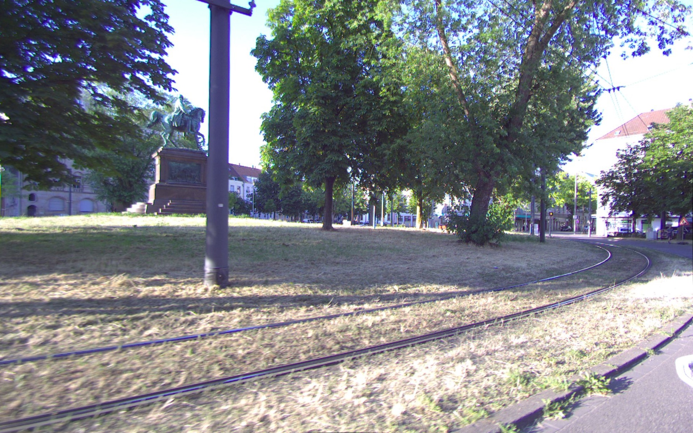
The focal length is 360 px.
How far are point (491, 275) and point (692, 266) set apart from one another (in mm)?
8879

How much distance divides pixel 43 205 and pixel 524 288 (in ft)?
260

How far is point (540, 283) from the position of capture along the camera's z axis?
29.6 feet

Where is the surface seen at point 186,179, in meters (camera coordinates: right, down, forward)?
(-14.72, -3.42, 32.14)

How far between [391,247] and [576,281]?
5983 mm

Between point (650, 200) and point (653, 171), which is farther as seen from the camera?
point (650, 200)

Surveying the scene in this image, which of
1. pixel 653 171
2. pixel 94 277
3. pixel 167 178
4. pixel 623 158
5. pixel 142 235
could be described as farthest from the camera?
pixel 623 158

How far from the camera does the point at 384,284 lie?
783cm

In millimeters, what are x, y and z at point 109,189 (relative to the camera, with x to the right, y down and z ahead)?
(-32617, -3830, 48306)

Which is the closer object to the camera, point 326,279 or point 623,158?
point 326,279

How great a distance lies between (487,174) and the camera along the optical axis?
1631cm

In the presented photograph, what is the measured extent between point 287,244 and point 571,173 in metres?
78.0

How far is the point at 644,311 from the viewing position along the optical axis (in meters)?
6.24

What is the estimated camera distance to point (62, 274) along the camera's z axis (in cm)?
658

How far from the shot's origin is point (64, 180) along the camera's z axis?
23.7 ft

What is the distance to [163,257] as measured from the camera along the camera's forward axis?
29.5 feet

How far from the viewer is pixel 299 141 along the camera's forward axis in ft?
58.3

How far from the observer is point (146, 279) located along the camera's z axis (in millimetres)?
6517

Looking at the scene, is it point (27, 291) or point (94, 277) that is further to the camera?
point (94, 277)

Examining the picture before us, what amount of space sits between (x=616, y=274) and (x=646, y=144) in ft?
114

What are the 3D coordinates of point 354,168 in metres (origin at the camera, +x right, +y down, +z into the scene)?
(0.28, -2.59, 18.95)

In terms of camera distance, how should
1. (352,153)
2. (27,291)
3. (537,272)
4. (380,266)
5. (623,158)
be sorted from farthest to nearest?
(623,158)
(352,153)
(537,272)
(380,266)
(27,291)

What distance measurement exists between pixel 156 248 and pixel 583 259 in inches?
645
